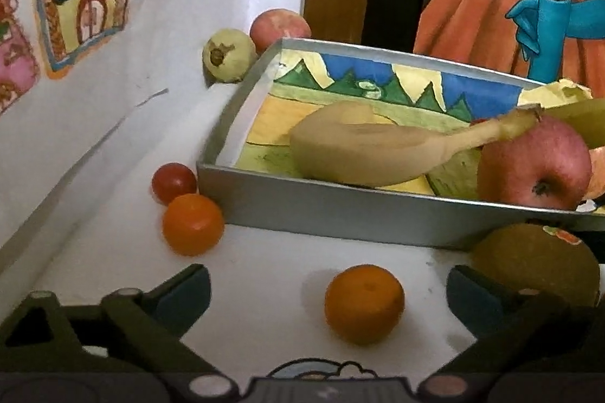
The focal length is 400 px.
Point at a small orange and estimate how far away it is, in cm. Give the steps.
Pixel: (364, 303)
Endpoints: (337, 336), (389, 271)
Span in pixels = √((389 - 337)² + (336 - 271)²) = 83 px
Physical span ≈ 3.4 cm
Depth = focal length · physical span / span in pixels = 400 · 3.4 / 83 = 16.4 cm
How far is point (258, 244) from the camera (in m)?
0.204
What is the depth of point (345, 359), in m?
0.153
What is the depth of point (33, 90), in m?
0.140
